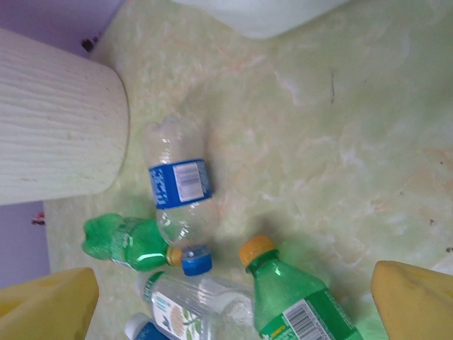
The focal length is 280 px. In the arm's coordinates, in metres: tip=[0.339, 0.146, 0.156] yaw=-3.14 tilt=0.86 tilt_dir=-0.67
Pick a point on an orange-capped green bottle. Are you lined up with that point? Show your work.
Orange-capped green bottle: pixel (301, 300)
Going straight down, the gripper lands at: (366, 227)
Offset right in the picture ≈ -0.030 m
Offset up in the picture ≈ -0.046 m
Picture right, in the arm's axes = (cos(yaw), sin(yaw)) = (cos(-3.14), sin(-3.14)) = (-1.000, -0.002)
Picture up, in the arm's axes = (-sin(yaw), cos(yaw)) = (0.002, -1.000)
Move = offset right × picture right + offset up × picture up = -0.030 × (-1.000, -0.002) + (-0.046) × (0.002, -1.000) = (0.030, 0.046) m
Goal = tip + move = (0.339, 0.146) + (0.030, 0.046) = (0.369, 0.192) m
Distance to move = √(0.030² + 0.046²) = 0.055 m
Lined up (within 0.02 m)? 0.055 ≥ 0.02, so no
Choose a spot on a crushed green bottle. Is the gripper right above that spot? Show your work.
Crushed green bottle: pixel (126, 244)
Going straight down, the gripper lands at: (366, 227)
Offset right in the picture ≈ -0.236 m
Offset up in the picture ≈ -0.032 m
Picture right, in the arm's axes = (cos(yaw), sin(yaw)) = (cos(-3.14), sin(-3.14)) = (-1.000, -0.002)
Picture up, in the arm's axes = (-sin(yaw), cos(yaw)) = (0.002, -1.000)
Move = offset right × picture right + offset up × picture up = -0.236 × (-1.000, -0.002) + (-0.032) × (0.002, -1.000) = (0.236, 0.032) m
Goal = tip + move = (0.339, 0.146) + (0.236, 0.032) = (0.575, 0.178) m
Distance to move = √(0.236² + 0.032²) = 0.238 m
Lined up (within 0.02 m)? 0.238 ≥ 0.02, so no
